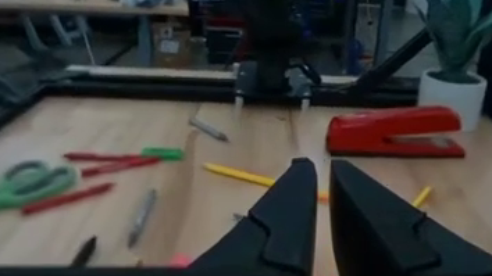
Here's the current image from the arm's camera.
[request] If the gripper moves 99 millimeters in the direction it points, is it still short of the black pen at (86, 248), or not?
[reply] Yep.
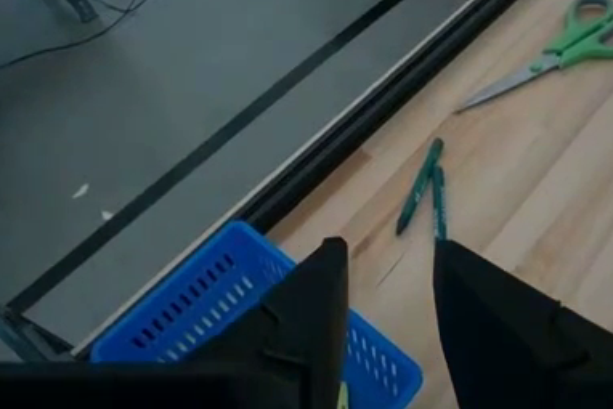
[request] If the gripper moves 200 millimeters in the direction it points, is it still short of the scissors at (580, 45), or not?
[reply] Yep.
